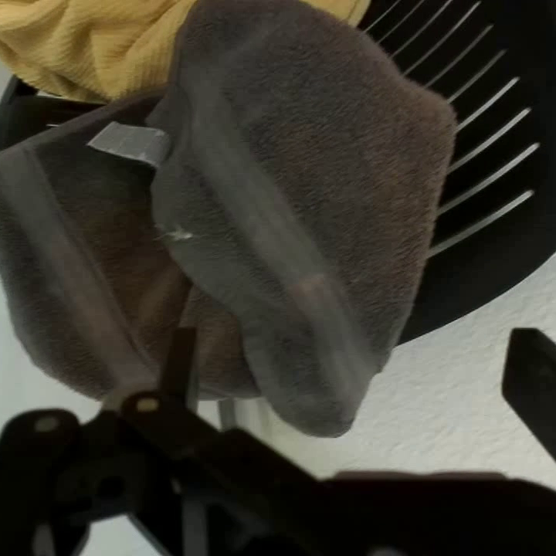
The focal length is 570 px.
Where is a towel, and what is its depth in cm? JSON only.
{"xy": [299, 180], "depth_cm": 39.2}
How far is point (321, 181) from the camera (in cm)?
38.8
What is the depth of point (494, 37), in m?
0.435
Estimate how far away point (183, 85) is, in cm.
46.2
